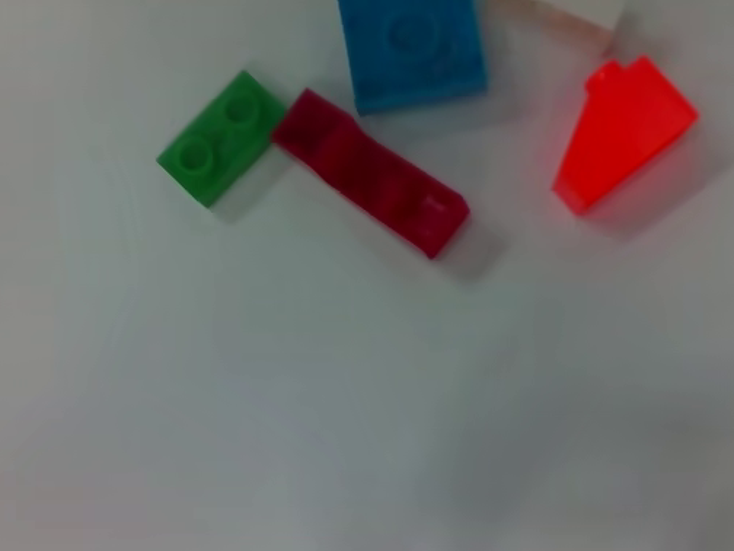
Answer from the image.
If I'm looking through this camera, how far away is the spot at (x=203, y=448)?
about 21.3 centimeters
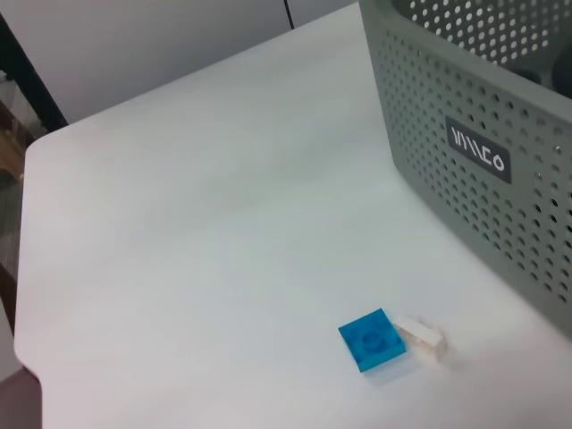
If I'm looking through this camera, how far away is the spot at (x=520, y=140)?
about 25.1 centimeters
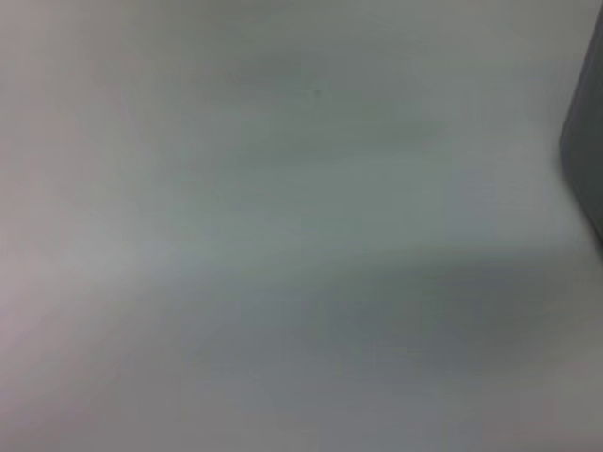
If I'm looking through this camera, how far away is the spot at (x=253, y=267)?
about 25.5 centimeters
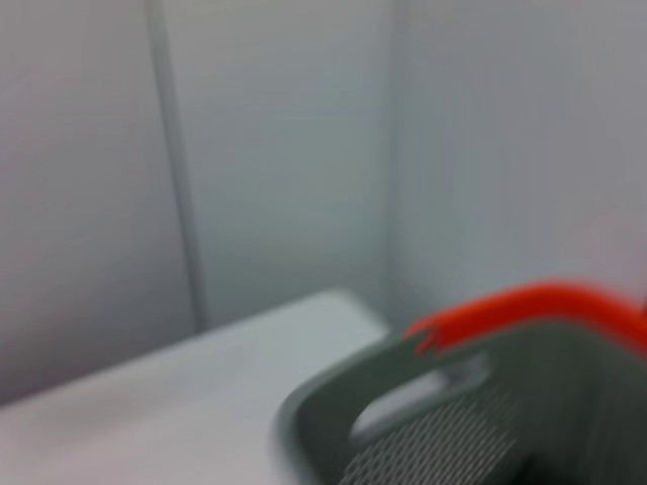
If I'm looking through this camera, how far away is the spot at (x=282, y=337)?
about 70.4 centimeters
